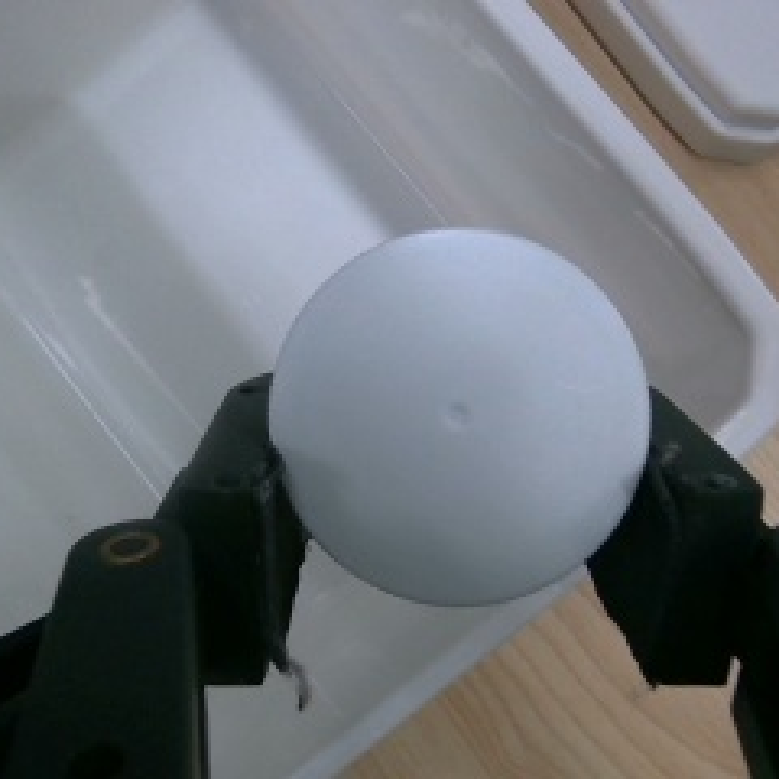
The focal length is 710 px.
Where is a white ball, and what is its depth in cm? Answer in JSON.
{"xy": [462, 400], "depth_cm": 8.1}
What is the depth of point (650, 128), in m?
0.26
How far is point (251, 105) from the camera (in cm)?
26.8
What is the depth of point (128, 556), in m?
0.07
